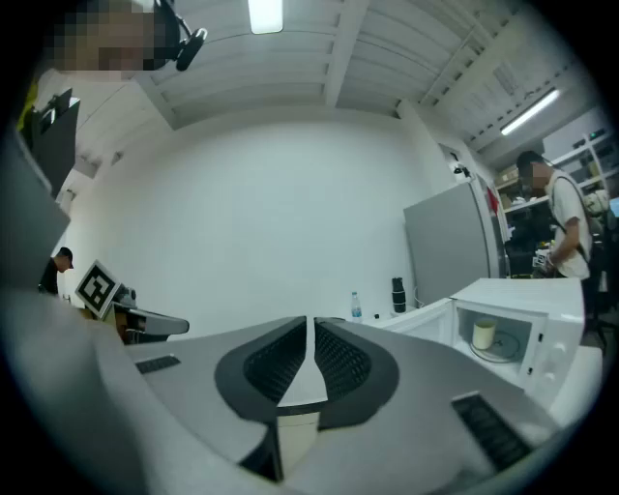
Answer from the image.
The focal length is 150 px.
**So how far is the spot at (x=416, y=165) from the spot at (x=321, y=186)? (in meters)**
My estimate is 1.126 metres.

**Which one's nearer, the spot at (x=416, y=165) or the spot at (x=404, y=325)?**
It's the spot at (x=404, y=325).

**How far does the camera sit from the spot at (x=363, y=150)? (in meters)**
It's about 1.162 metres away.

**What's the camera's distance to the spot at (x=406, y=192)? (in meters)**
Approximately 1.146 metres.

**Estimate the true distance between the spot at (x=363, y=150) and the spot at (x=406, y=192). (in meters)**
0.557 metres

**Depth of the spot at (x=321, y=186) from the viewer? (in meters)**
Around 1.050 metres.

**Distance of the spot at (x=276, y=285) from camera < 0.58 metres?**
no

